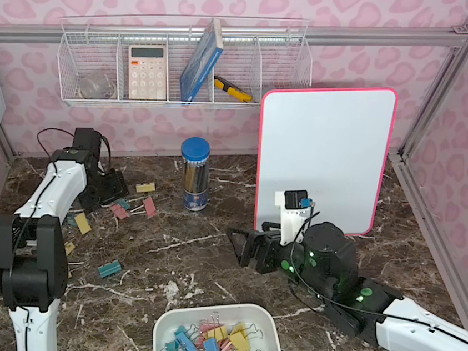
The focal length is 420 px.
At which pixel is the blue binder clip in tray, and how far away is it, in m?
(186, 343), 0.850 m
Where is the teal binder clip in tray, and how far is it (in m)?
(171, 348), 0.852 m
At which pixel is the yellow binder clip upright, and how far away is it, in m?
(81, 220), 1.047 m
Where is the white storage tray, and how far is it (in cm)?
(198, 348), 83.4 cm
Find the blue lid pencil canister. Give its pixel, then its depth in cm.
(196, 151), 96.6 cm
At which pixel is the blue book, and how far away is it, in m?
(209, 51), 0.879 m
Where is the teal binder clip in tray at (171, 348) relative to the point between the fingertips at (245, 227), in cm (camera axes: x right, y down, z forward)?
-14.2, 25.4, 6.8
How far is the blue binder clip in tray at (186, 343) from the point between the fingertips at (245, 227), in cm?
27.5
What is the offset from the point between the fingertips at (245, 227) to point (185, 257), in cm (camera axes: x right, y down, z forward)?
-11.4, 9.3, 22.6
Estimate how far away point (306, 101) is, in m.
0.842
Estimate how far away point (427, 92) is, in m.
1.114
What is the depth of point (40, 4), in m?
0.935
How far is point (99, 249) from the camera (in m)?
1.028
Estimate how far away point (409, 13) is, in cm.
95.3
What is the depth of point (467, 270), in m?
1.017
